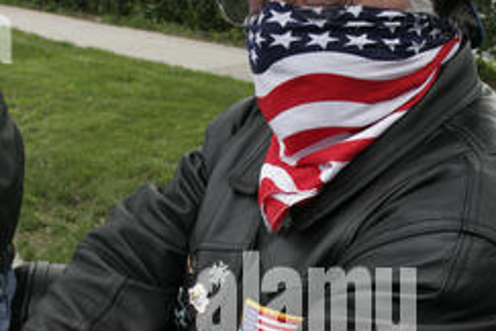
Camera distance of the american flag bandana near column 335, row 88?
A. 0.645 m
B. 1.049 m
B
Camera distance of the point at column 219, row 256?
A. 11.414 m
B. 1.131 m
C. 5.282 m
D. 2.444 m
B
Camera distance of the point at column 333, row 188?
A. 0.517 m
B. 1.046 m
B
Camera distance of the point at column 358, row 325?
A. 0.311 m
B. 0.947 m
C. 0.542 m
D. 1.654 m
B
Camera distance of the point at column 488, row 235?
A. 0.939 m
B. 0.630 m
A
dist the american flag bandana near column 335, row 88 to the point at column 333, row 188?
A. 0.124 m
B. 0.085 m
B
